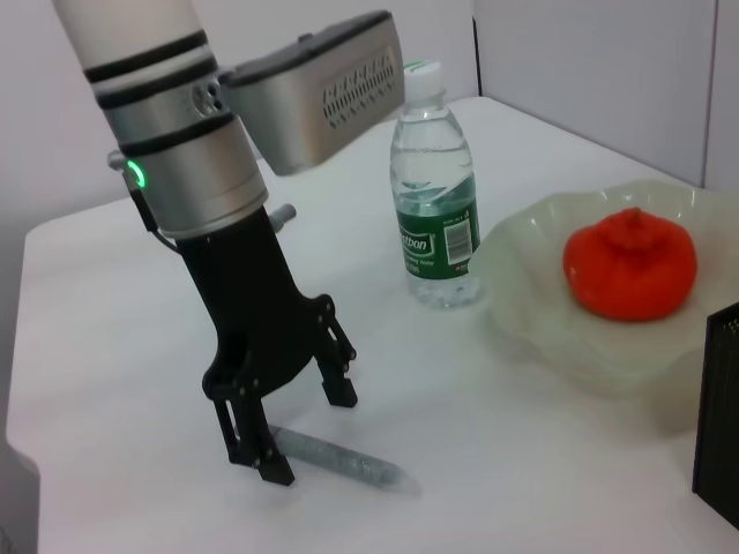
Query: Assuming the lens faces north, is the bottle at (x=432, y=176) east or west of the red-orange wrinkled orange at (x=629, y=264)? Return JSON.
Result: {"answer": "west"}
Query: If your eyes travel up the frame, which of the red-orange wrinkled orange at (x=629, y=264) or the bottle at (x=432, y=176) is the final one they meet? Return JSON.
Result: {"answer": "the bottle"}
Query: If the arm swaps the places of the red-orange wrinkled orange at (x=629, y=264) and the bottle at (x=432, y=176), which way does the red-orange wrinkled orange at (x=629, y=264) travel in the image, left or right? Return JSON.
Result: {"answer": "left"}
